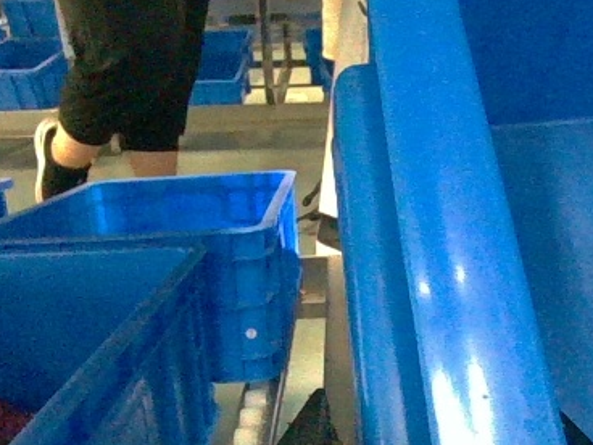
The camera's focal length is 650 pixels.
Query: If I'm looking through this camera, how far away is the empty crate at 158,213? (Unit: centimeters) Tell me briefly.
Result: Somewhere near 105.0 centimetres.
Query: Which object has the greater depth, the spot at 580,336 or the roller rail at 250,432? Tell me briefly.
Result: Looks like the roller rail at 250,432.
Query: What depth does the camera see the spot at 542,239 at? (Unit: centimeters) Tell me briefly.
Result: Estimated at 25.7 centimetres.
Query: Of the spot at 514,349 and the spot at 559,205, which sits deeper in the scene? Answer in a sentence.
Result: I think the spot at 559,205.
Query: How far into the scene is the spot at 587,382, counting from the camera? (Unit: centimeters) Answer in a sentence.
Result: That's 22.6 centimetres.
Query: Find which of the spot at 207,205 and the spot at 406,260 lies farther from the camera. Tell me briefly.
Result: Probably the spot at 207,205.
